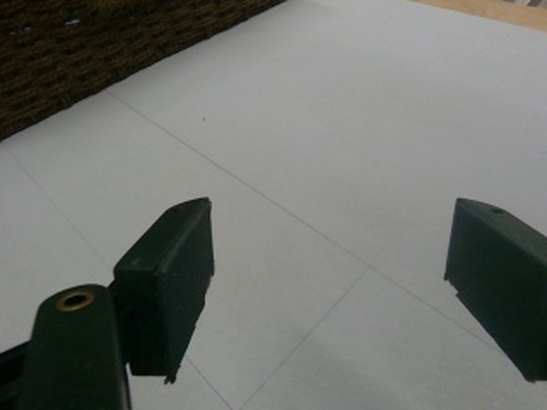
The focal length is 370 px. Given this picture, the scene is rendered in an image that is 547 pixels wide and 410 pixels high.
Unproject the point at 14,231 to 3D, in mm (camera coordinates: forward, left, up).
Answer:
(240, 161, -17)

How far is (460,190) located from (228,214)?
13.9 cm

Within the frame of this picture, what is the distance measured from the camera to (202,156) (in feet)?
0.865

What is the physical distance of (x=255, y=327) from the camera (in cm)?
17.6

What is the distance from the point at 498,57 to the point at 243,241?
10.49 inches

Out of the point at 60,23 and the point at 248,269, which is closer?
the point at 248,269

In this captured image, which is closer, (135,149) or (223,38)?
(135,149)

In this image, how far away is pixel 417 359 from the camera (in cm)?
15.5

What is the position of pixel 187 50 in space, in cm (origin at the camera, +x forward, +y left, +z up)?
(37.4, 8.5, 15.4)

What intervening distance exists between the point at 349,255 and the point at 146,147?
6.79 inches

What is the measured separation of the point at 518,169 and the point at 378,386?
0.157 meters

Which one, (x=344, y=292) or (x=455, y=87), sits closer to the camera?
(x=344, y=292)

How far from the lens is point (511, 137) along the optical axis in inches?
9.25

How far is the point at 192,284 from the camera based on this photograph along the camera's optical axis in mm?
86

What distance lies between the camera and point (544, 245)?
0.072 m

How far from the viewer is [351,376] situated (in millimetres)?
155

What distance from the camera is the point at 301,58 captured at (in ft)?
1.102

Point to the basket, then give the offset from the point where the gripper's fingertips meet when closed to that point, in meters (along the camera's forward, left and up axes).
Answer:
(38, 69), offset (0.190, 0.200, 0.115)
